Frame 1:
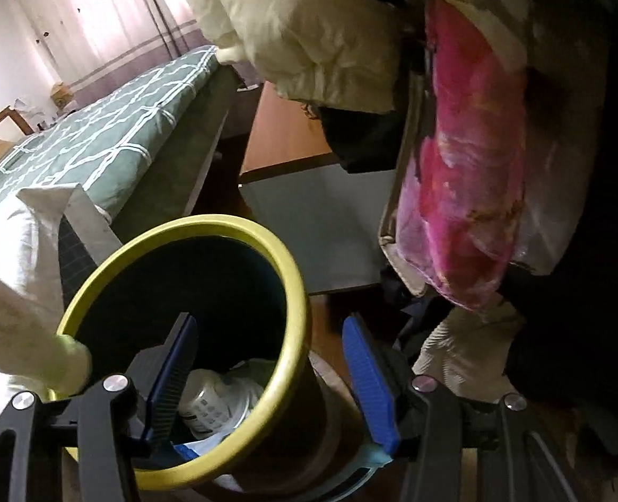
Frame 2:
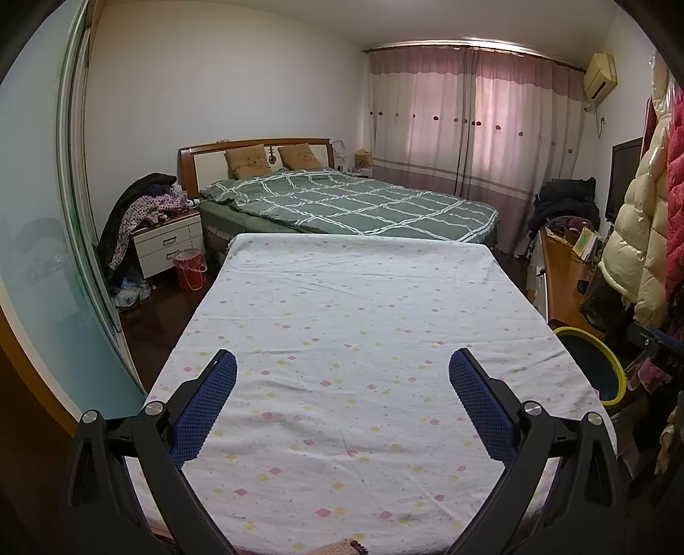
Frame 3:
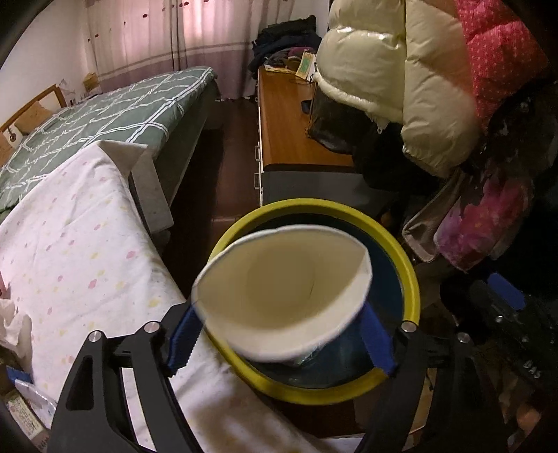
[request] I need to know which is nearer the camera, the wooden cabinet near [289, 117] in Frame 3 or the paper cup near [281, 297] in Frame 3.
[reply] paper cup
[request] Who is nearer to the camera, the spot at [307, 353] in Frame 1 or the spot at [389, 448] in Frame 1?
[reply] spot at [389, 448] in Frame 1
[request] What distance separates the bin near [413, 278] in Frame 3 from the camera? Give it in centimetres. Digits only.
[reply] 21.2
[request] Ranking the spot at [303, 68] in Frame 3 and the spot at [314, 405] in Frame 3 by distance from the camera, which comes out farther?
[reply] spot at [303, 68] in Frame 3
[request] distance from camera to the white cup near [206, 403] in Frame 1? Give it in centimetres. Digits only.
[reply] 31.9
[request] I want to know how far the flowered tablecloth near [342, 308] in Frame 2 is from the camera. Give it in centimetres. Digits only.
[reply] 41.0
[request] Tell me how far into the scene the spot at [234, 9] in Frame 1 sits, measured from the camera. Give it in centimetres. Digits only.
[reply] 15.6
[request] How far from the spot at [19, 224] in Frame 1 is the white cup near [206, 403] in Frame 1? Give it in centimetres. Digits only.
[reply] 35.2
